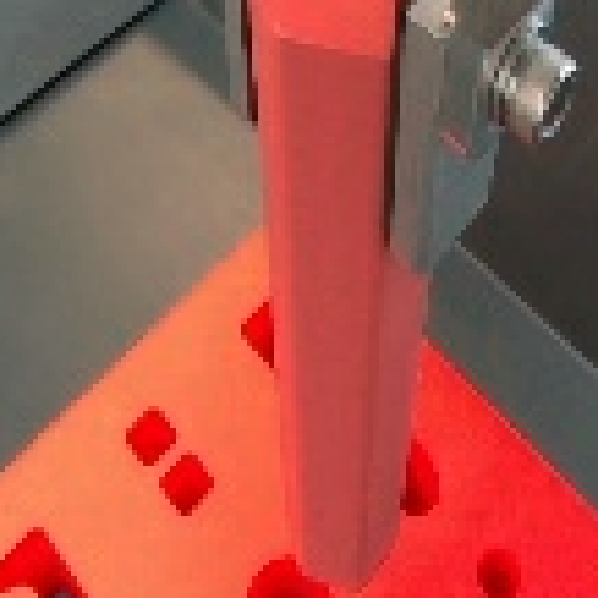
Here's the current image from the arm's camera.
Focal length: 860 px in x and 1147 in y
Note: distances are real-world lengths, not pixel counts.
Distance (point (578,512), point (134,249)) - 263 mm
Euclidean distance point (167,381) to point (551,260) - 200 mm
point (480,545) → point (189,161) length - 258 mm
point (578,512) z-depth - 360 mm
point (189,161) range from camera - 519 mm
